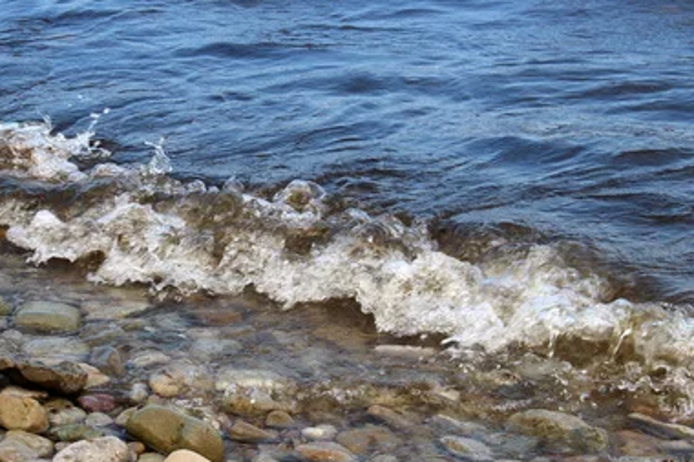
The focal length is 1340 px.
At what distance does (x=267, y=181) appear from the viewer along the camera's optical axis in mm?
6572

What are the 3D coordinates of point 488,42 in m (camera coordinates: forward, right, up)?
(9.23, 0.96, 1.28)

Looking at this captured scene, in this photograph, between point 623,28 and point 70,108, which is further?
point 623,28

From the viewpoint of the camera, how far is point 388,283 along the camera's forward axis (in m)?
5.36

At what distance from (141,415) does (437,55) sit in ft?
17.4

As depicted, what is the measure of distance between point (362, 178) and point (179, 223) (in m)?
0.99

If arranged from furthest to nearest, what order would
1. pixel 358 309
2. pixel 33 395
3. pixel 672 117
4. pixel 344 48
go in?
pixel 344 48 → pixel 672 117 → pixel 358 309 → pixel 33 395

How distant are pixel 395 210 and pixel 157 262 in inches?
44.5

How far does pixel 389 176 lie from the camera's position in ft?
21.5

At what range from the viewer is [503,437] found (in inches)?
166

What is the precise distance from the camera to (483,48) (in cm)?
902

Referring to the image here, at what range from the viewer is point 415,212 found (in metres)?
6.12

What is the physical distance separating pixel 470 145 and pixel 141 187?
5.67 feet

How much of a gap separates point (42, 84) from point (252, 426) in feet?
16.2

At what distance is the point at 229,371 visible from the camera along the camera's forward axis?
4.60 meters

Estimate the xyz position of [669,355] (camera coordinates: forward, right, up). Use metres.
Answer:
(4.78, 1.14, -0.44)

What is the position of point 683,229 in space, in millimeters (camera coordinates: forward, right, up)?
(5844, 1449, 7)

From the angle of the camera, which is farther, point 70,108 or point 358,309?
point 70,108

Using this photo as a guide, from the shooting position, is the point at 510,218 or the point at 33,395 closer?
the point at 33,395

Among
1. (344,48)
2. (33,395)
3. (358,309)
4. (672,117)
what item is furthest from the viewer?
(344,48)

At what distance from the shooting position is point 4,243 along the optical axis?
6.13m

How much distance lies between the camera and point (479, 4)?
1053 cm

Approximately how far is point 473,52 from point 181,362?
15.6 feet
